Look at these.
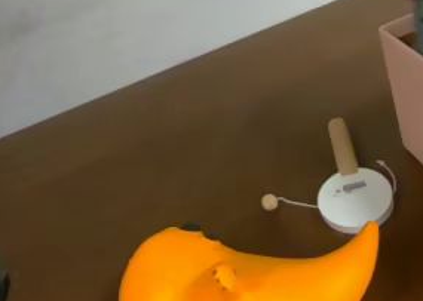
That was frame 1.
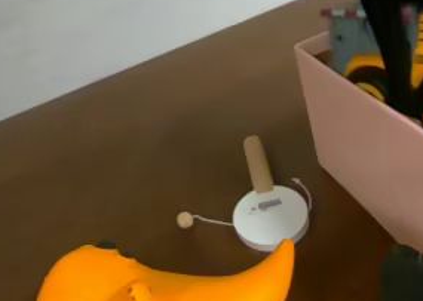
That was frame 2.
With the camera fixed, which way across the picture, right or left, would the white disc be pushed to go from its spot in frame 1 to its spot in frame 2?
left
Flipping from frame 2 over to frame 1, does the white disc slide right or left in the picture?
right
